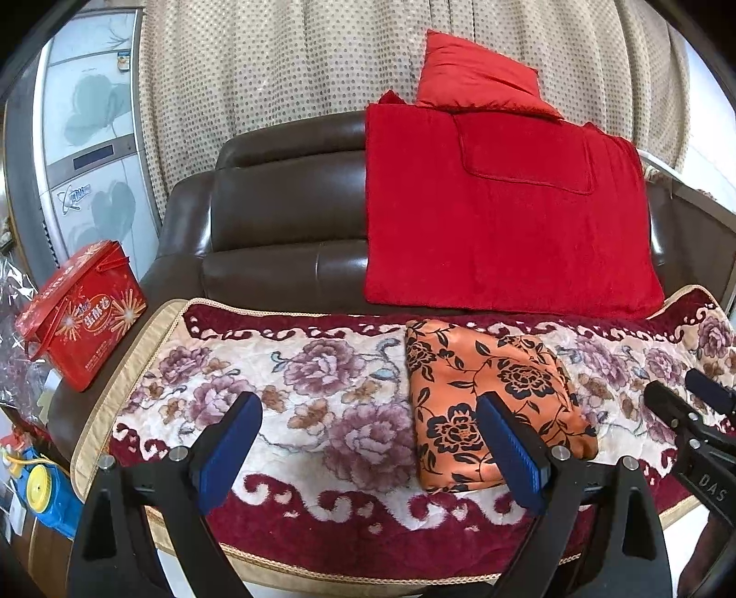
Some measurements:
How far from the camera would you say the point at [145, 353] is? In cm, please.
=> 48.9
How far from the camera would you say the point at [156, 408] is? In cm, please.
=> 39.3
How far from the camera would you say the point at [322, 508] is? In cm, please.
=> 26.9
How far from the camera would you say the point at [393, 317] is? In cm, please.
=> 56.7
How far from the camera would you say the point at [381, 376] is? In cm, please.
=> 42.6
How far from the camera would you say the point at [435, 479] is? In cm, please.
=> 24.5
